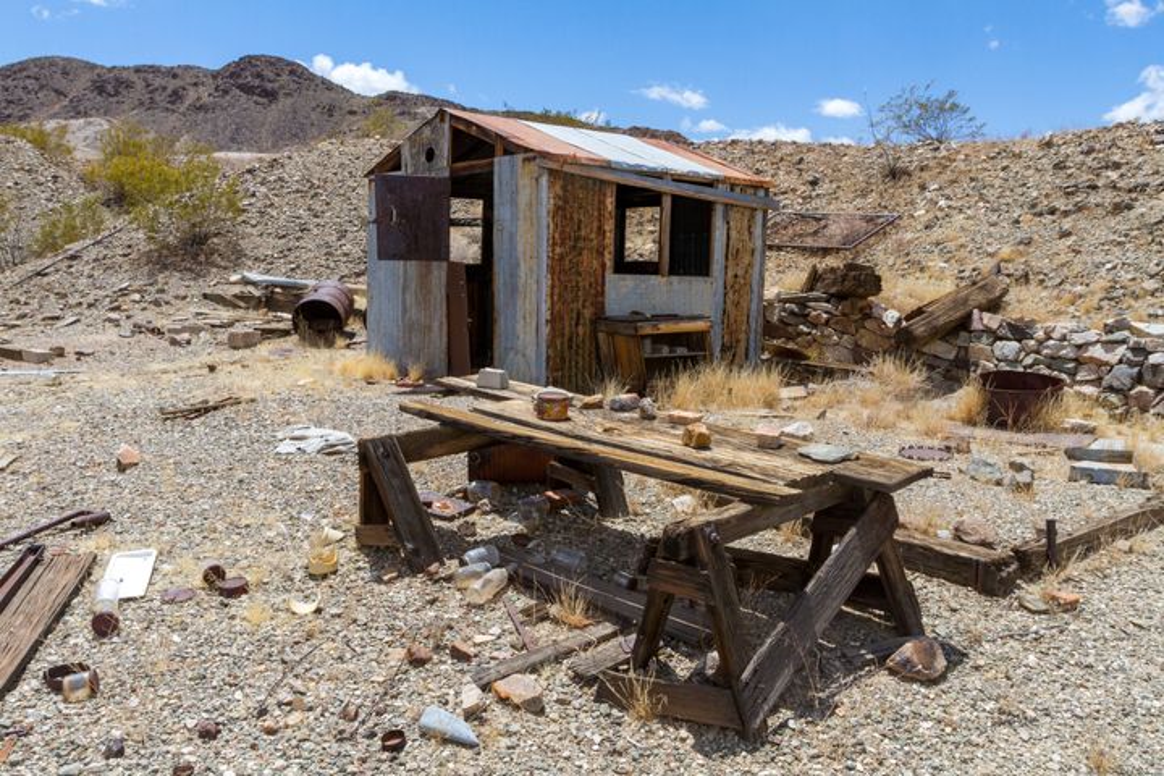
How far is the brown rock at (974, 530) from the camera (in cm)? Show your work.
Edge pixels: (951, 529), (996, 537)
Actual span: about 26.6 cm
Apparent span = sqrt((996 - 951)^2 + (537 - 529)^2) = 46 px
Focal length: about 880 px
Distance = focal length * actual span / apparent span = 880 * 26.6 / 46 = 508.9 cm
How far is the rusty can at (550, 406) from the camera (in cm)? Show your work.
Edge pixels: (533, 404), (571, 404)
Actual span: about 21.7 cm
Apparent span = 571 - 533 = 38 px
Distance = focal length * actual span / apparent span = 880 * 21.7 / 38 = 502.5 cm
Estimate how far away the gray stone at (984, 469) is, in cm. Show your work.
Edge pixels: (966, 464), (1005, 477)
Actual span: about 31.8 cm
Apparent span = sqrt((1005 - 966)^2 + (477 - 464)^2) = 41 px
Distance = focal length * actual span / apparent span = 880 * 31.8 / 41 = 682.5 cm
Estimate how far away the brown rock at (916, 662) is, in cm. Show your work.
Edge pixels: (885, 662), (947, 662)
Actual span: about 26.4 cm
Apparent span = 947 - 885 = 62 px
Distance = focal length * actual span / apparent span = 880 * 26.4 / 62 = 374.7 cm
